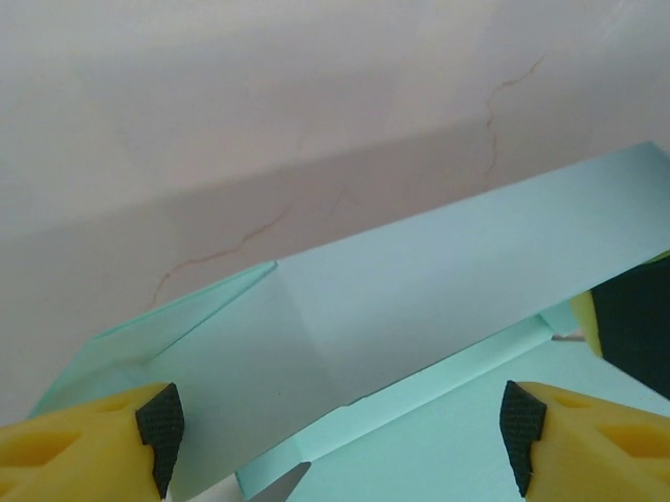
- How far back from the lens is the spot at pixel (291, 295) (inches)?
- Looks like 4.1 in.
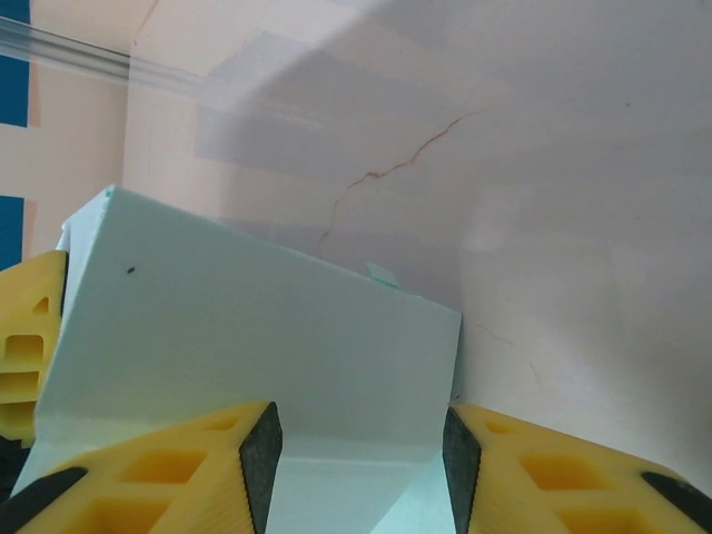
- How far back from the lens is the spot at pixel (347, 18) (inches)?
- Looks like 7.5 in.
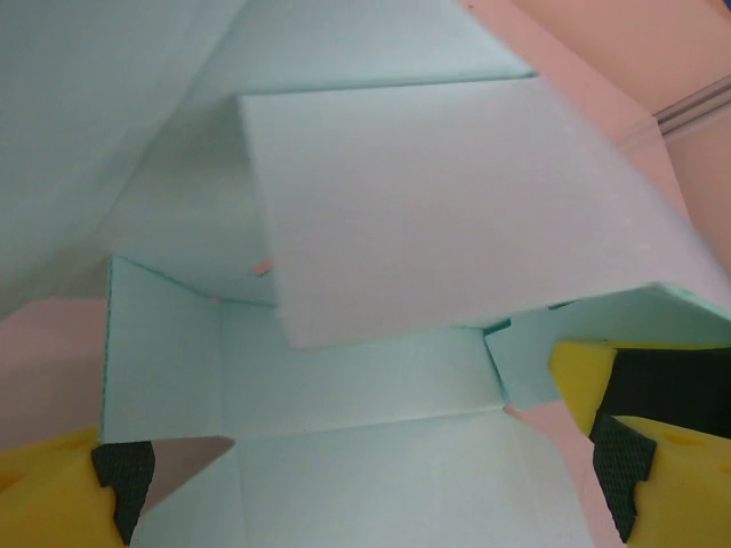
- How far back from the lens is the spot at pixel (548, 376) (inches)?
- Looks like 7.6 in.
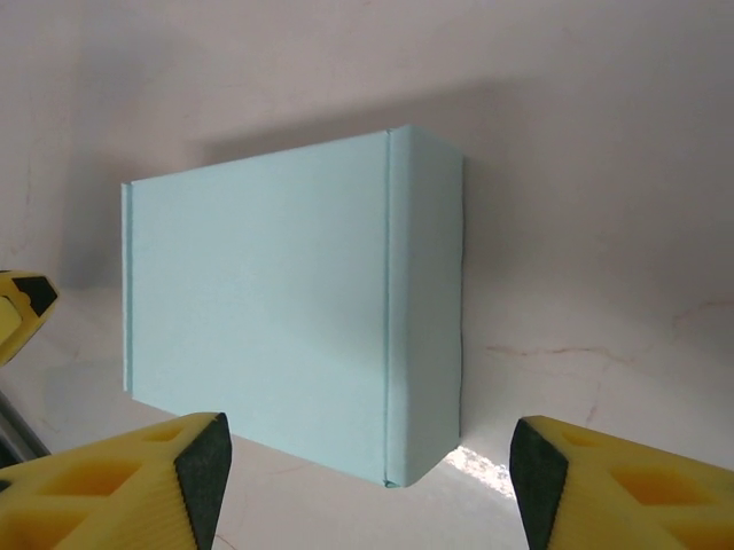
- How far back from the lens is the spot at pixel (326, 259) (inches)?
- Looks like 5.5 in.
